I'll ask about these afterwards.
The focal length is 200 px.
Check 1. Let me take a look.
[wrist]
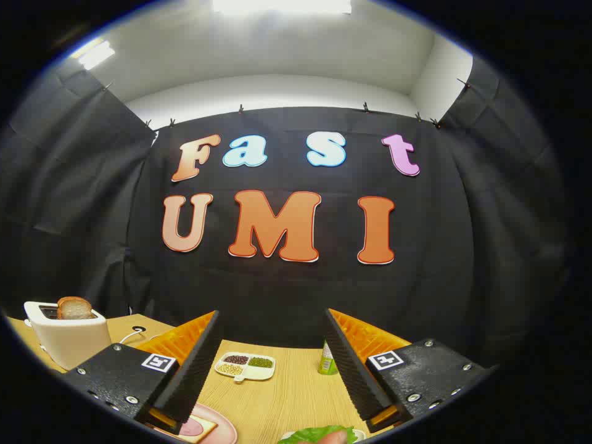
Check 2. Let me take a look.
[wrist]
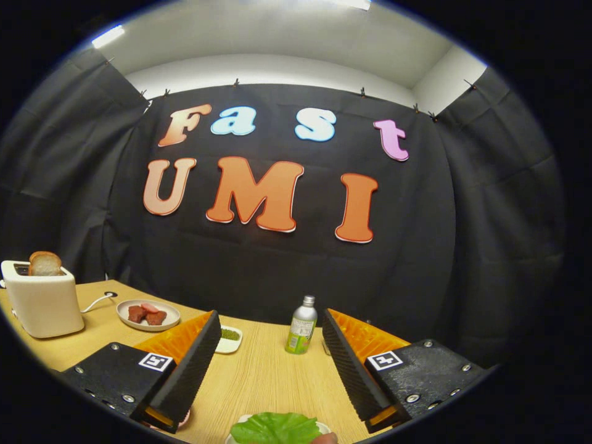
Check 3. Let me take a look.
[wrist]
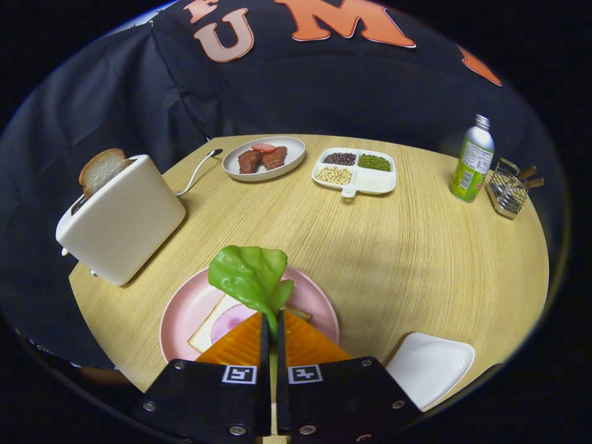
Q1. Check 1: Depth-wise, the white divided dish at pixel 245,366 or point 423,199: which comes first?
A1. the white divided dish at pixel 245,366

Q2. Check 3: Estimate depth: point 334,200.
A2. 0.338 metres

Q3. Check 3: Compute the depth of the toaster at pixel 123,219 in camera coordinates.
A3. 0.225 metres

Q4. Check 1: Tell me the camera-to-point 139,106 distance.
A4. 1.242 metres

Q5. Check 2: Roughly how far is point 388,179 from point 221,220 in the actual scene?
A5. 0.716 metres

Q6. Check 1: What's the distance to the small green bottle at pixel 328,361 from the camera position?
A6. 0.376 metres

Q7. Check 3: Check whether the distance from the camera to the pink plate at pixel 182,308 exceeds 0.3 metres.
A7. no

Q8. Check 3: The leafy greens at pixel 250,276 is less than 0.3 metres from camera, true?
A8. yes

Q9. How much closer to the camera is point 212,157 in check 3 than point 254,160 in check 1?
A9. 0.325 metres

